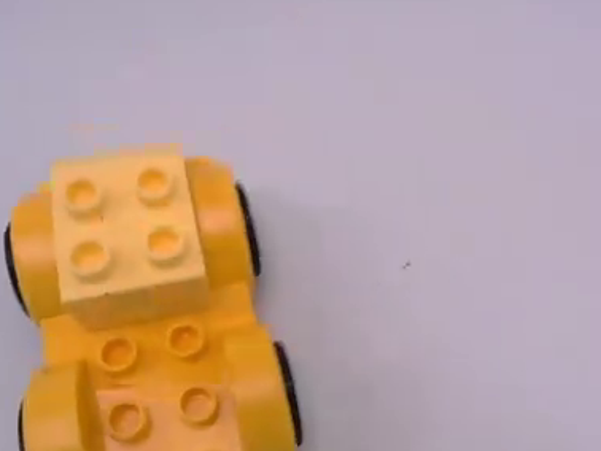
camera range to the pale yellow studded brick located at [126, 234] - 0.144 meters
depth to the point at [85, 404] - 0.134 meters
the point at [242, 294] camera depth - 0.156 meters
